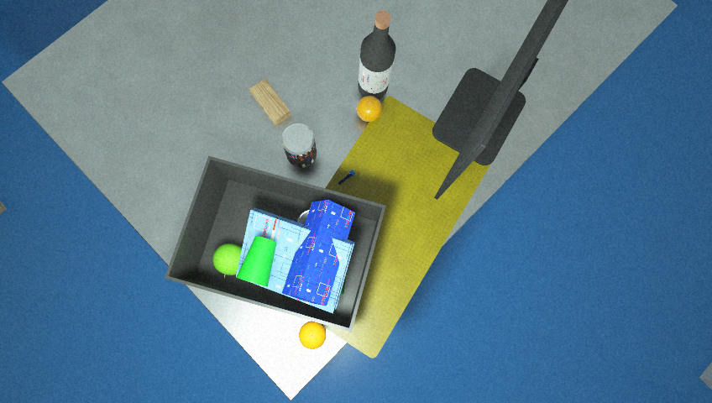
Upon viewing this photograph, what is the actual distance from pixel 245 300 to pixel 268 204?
280 millimetres

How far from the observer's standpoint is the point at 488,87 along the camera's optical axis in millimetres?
1223

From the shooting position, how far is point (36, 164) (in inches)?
79.87

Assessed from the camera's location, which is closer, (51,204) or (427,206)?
(427,206)

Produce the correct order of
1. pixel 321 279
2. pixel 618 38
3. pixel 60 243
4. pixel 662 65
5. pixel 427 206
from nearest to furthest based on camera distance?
pixel 321 279, pixel 427 206, pixel 618 38, pixel 60 243, pixel 662 65

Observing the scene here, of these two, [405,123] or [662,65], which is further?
[662,65]

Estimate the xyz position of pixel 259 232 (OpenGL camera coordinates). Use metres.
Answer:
(-0.204, -0.066, -1.016)

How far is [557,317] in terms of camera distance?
1.96 metres

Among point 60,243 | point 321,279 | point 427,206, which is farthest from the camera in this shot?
point 60,243

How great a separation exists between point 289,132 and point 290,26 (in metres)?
0.35

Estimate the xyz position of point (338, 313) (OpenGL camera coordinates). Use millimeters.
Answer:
(-39, -256, -1104)

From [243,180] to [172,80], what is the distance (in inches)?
13.32

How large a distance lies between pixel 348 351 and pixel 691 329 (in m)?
1.40

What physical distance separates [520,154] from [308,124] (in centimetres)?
53.2

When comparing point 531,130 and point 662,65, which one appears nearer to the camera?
point 531,130

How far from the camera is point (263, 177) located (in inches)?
40.39

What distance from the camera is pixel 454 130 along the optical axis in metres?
1.20

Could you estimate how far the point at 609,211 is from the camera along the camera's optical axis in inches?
81.20

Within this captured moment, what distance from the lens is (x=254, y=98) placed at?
47.62 inches

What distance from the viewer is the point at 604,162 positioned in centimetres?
210.7

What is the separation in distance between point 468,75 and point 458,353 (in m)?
1.16

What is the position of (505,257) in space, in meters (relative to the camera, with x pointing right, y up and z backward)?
(0.622, -0.232, -2.008)

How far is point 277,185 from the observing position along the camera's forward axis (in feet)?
3.48
